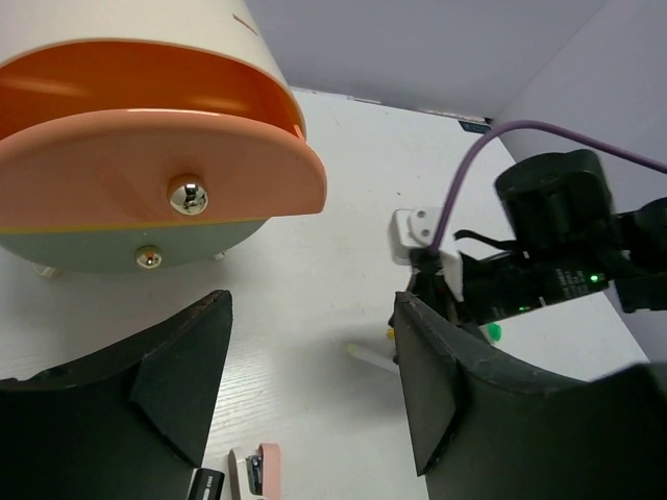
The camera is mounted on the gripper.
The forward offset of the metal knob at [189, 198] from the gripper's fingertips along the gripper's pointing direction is 0.08 meters.
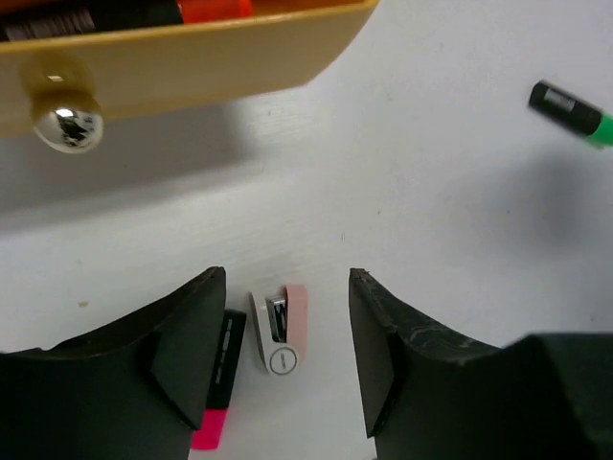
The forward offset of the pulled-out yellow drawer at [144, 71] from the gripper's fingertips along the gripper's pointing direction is 0.04 meters.
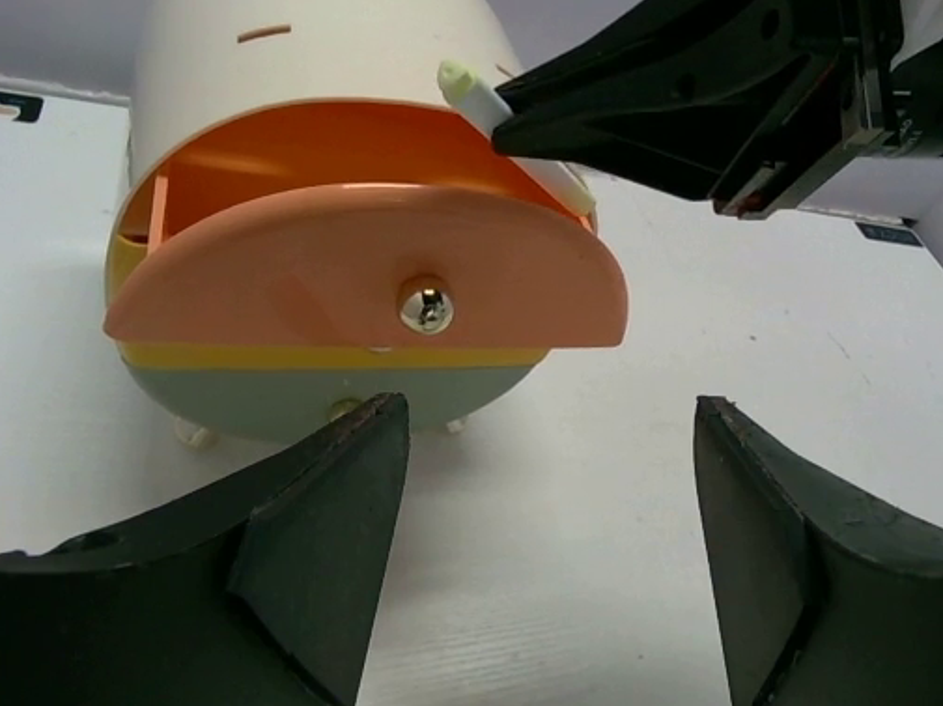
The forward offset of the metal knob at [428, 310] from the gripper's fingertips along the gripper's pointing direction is 0.10 meters.
